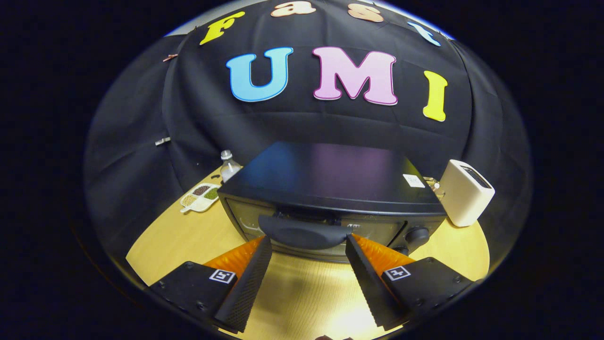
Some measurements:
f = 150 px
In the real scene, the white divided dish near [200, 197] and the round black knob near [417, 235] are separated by 57.7 centimetres, point to point.
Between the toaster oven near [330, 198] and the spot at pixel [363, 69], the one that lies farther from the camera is the spot at pixel [363, 69].
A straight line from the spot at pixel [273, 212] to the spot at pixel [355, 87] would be 65.8 centimetres long.
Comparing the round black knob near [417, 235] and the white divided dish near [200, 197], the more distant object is the white divided dish.
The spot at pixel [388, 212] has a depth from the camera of 14.6 centimetres.
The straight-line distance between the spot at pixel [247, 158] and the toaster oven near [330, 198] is 68.0 centimetres.
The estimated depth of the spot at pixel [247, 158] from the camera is 74.8 centimetres.
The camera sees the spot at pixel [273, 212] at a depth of 17.5 centimetres.
